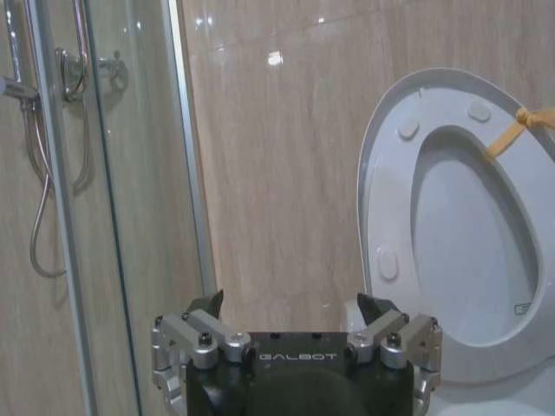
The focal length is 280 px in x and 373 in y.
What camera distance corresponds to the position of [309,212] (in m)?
0.838

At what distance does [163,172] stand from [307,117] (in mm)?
424

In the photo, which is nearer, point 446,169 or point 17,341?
point 446,169

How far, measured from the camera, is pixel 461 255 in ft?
1.767

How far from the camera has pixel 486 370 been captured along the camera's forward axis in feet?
1.471

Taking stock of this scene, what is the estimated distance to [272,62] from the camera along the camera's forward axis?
2.809 ft

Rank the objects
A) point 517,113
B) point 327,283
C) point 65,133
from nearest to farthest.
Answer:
point 65,133
point 517,113
point 327,283

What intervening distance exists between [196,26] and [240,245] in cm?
53.3

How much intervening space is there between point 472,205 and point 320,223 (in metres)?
0.387

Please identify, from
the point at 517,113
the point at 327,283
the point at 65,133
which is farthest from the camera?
the point at 327,283

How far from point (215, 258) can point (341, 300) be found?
1.281 feet

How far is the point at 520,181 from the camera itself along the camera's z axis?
49.5 centimetres

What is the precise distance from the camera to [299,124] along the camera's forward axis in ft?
2.773

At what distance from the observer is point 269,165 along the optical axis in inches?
33.59

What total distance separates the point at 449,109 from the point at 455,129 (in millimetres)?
33

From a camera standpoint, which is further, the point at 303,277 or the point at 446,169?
the point at 303,277

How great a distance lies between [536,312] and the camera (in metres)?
0.456

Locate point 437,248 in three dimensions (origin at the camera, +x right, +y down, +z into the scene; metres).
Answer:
(0.308, 0.048, 0.546)

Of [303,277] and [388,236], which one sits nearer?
[388,236]

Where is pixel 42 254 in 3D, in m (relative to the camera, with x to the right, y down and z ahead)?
(-0.775, 0.095, 0.918)

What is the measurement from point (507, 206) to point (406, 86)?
10.29 inches

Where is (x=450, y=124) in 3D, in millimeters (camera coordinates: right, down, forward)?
(333, -134, 545)

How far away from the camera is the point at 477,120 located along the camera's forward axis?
1.756 ft
